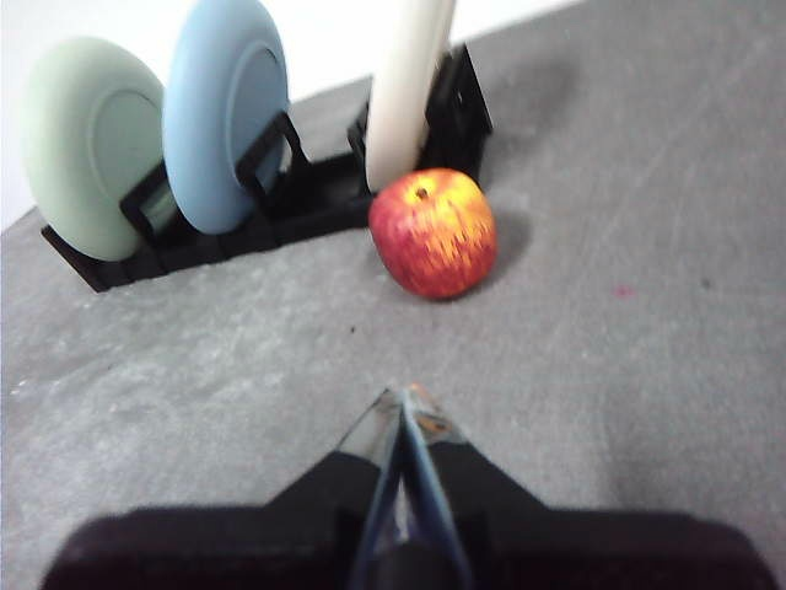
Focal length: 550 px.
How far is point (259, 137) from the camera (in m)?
0.468
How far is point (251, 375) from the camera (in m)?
0.351
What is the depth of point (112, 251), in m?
0.492
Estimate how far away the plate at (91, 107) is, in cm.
46.3
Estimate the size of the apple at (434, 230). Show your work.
Real size: about 7.7 cm
Opposite edges: (406, 175), (464, 290)
Size in pixels = sqrt((464 - 406)^2 + (290 - 175)^2) = 129 px
